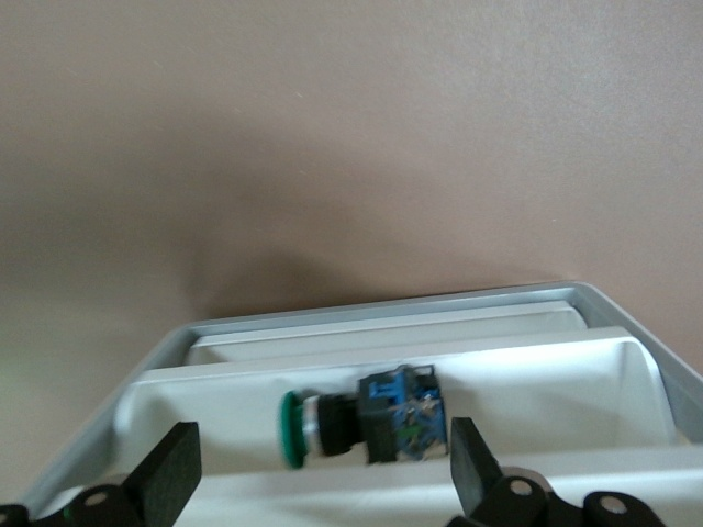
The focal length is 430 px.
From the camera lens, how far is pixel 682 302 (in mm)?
277

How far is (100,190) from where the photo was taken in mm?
283

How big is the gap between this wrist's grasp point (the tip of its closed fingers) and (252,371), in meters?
0.068

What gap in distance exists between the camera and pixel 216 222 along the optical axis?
0.934 feet

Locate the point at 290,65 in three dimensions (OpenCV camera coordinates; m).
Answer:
(-0.037, -0.117, 0.245)

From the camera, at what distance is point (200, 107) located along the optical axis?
0.845 feet

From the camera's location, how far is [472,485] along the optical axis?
0.394 ft

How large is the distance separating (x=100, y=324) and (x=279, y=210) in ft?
0.569

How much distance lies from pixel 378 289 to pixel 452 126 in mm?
114

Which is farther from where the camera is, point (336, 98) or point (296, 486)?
point (336, 98)

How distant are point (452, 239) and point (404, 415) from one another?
0.127 metres

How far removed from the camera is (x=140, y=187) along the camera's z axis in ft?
0.919

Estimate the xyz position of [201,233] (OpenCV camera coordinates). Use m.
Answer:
(-0.104, -0.024, 0.289)

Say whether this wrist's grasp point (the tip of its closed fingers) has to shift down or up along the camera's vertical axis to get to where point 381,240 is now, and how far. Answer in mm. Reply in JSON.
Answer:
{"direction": "up", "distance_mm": 80}

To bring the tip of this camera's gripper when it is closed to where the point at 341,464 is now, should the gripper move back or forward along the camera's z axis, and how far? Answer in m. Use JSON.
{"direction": "forward", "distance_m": 0.039}

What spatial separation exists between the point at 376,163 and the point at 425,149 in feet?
0.101

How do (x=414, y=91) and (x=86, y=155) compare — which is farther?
(x=86, y=155)

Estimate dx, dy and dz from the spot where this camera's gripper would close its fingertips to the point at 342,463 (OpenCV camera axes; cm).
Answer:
(0.4, 3.1, 3.9)

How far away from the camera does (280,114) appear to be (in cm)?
25.5

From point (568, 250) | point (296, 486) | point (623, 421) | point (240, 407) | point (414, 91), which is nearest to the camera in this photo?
point (296, 486)

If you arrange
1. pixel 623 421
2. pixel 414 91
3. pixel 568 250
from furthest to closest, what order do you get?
pixel 568 250 > pixel 414 91 > pixel 623 421

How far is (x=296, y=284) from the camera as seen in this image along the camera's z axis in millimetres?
297

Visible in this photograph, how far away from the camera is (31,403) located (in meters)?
0.361

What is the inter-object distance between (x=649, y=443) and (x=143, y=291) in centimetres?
31.4

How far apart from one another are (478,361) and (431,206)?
4.19 inches

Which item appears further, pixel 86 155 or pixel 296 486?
pixel 86 155

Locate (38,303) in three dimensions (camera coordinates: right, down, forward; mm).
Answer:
(-241, 27, 322)
